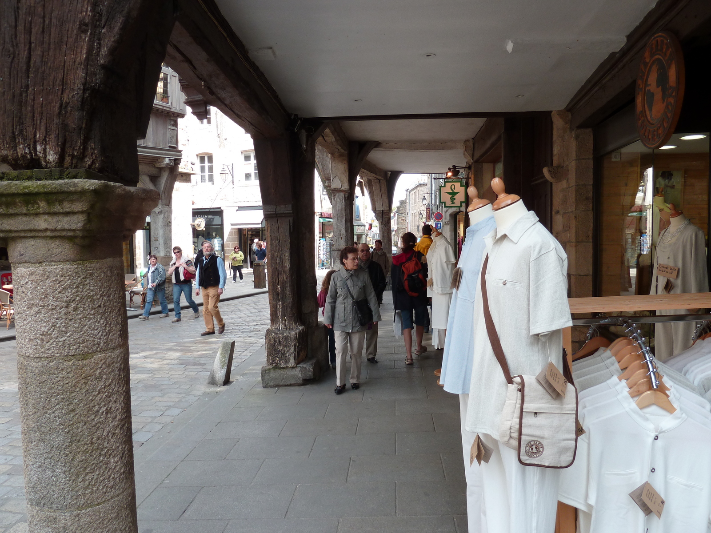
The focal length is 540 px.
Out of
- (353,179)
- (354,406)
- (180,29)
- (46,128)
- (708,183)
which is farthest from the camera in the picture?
(353,179)

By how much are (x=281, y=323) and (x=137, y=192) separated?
4.00m

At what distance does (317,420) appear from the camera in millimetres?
4754

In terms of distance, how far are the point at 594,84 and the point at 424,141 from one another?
6530 mm

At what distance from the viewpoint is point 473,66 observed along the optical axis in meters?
4.47

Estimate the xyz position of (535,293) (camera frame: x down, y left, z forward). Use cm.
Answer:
(10, -68, 202)

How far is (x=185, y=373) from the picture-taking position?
22.6 ft

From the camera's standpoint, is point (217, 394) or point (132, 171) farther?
point (217, 394)

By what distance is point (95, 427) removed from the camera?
2027mm

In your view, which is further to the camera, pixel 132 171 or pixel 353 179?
pixel 353 179

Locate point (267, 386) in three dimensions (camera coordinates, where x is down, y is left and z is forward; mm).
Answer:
(1330, 976, 5941)

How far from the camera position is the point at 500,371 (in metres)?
2.10

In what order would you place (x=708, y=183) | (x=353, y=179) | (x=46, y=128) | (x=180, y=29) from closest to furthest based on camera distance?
(x=46, y=128)
(x=180, y=29)
(x=708, y=183)
(x=353, y=179)

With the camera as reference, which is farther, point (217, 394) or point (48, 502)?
point (217, 394)

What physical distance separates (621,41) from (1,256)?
12.6m

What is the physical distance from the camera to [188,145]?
19.5 metres

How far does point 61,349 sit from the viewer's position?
6.45ft

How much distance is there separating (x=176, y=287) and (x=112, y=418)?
9.84m

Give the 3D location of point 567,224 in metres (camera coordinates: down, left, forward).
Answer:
(-0.43, -2.21, 5.61)

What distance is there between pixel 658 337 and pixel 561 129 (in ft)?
8.56

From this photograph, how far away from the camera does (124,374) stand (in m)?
2.16

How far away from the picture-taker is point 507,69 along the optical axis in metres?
4.52

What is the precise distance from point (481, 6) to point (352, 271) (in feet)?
9.99
